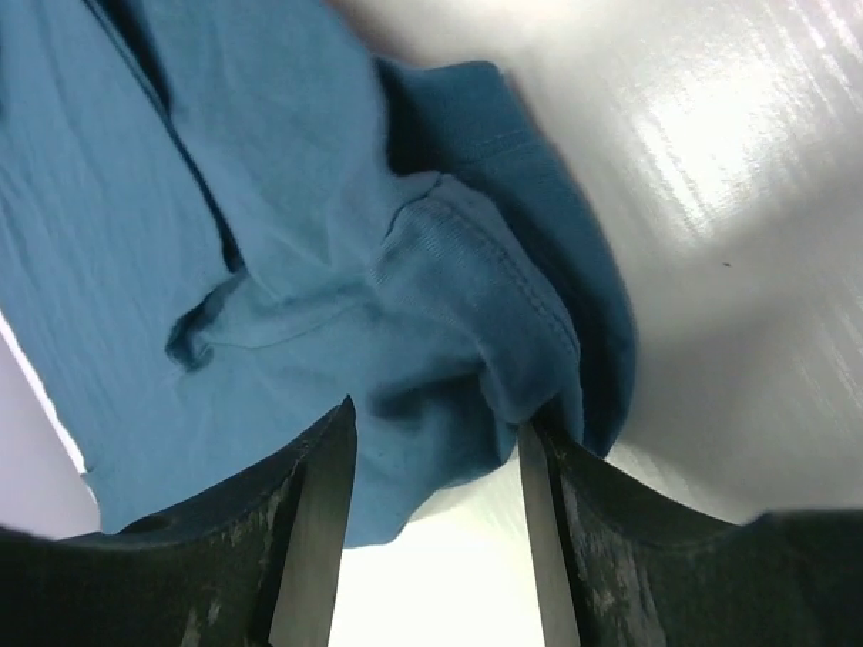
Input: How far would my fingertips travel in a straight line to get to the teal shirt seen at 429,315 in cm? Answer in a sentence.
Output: The gap is 2.8 cm.
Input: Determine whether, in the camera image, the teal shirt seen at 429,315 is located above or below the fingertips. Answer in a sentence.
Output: The teal shirt seen at 429,315 appears above the fingertips in the camera image.
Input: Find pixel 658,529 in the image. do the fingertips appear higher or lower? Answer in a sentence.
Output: In the image, the fingertips appear higher than pixel 658,529.
